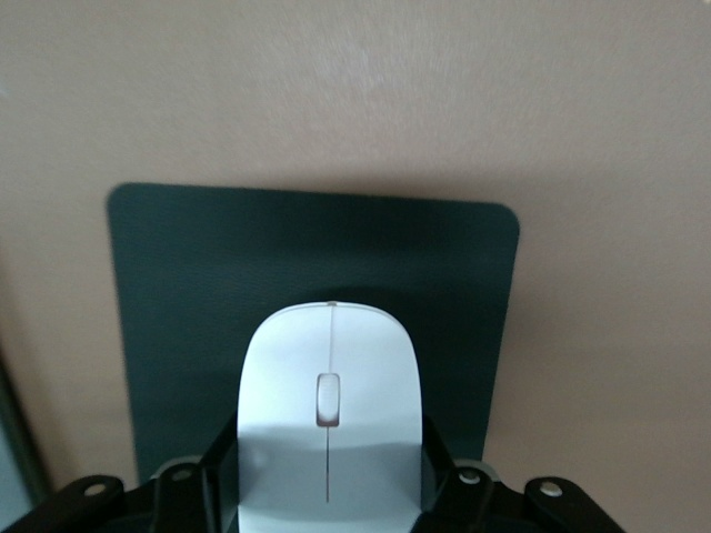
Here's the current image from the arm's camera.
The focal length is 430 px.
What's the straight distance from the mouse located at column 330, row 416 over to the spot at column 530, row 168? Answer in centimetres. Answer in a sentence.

It comes to 11.6 centimeters.

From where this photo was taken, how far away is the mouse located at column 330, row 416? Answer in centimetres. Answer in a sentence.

Its depth is about 13.5 centimeters.

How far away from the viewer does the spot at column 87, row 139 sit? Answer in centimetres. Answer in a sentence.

It's about 16.2 centimeters away.

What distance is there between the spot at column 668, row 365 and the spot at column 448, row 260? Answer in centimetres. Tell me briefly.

Looks like 10.8 centimeters.

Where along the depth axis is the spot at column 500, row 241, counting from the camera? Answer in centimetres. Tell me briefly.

About 17.0 centimeters.

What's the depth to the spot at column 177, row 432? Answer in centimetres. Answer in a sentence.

Its depth is about 19.8 centimeters.

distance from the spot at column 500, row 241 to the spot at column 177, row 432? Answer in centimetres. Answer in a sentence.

That's roughly 16.7 centimeters.

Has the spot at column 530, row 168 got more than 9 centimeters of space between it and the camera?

yes

